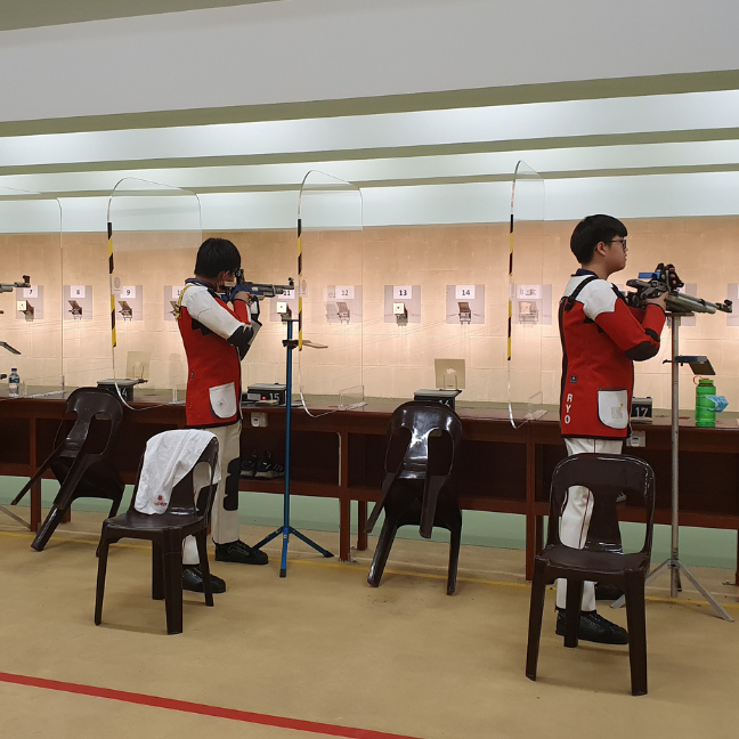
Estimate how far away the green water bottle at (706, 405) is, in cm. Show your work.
Opposite edges: (705, 378), (705, 426)
Actual span ≈ 21.8 cm
Apparent span = 426 - 378 = 48 px
Focal length ≈ 890 px
Depth = focal length × actual span / apparent span = 890 × 21.8 / 48 = 404.2 cm
